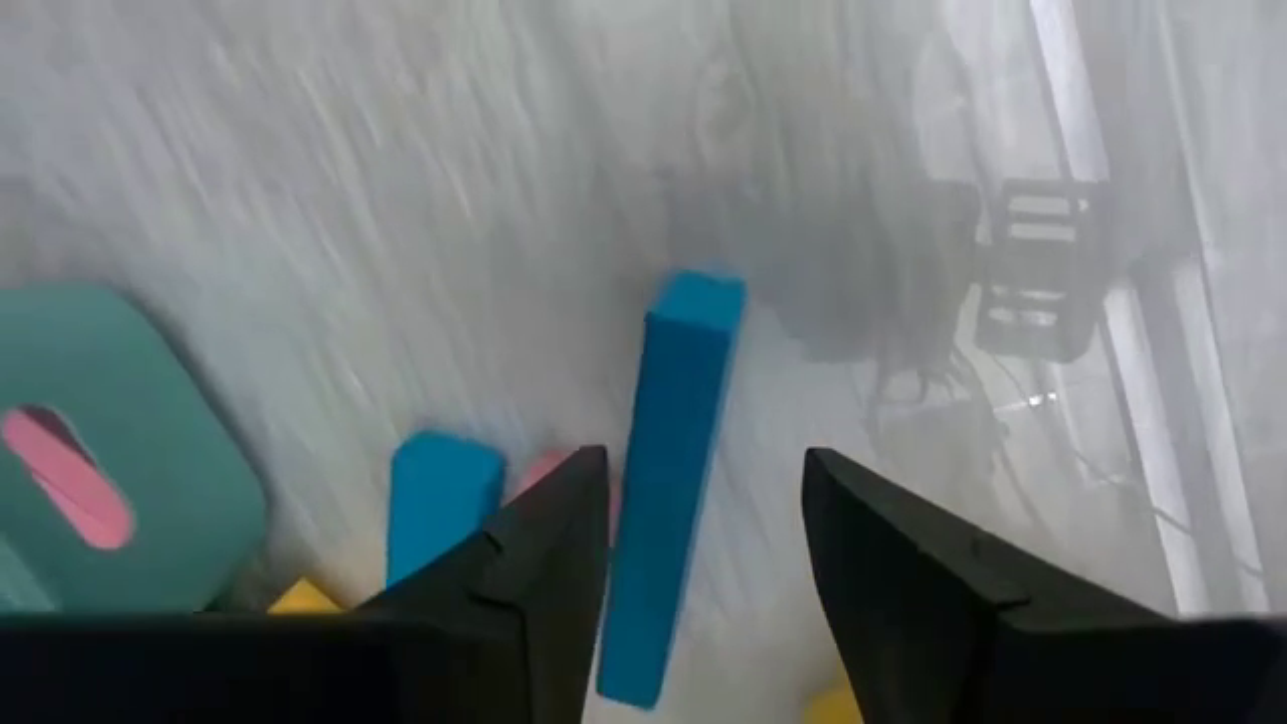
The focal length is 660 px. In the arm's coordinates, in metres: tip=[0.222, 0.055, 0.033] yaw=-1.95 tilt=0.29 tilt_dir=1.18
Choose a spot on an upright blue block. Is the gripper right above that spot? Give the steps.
Upright blue block: pixel (668, 483)
Going straight down, the gripper lands at: (721, 441)
Offset right in the image ≈ -0.010 m
Offset up in the image ≈ -0.010 m
Image right, in the arm's axes = (cos(yaw), sin(yaw)) = (cos(-1.95), sin(-1.95)) = (-0.370, -0.929)
Image up, in the arm's axes = (-sin(yaw), cos(yaw)) = (0.929, -0.370)
Move = offset right × image right + offset up × image up = -0.010 × (-0.370, -0.929) + (-0.010) × (0.929, -0.370) = (-0.006, 0.013) m
Target = tip + move = (0.222, 0.055) + (-0.006, 0.013) = (0.216, 0.068) m
Length of the move = √((-0.006)² + 0.013²) = 0.014 m
Lined up (within 0.02 m)? 0.014 < 0.02, so yes
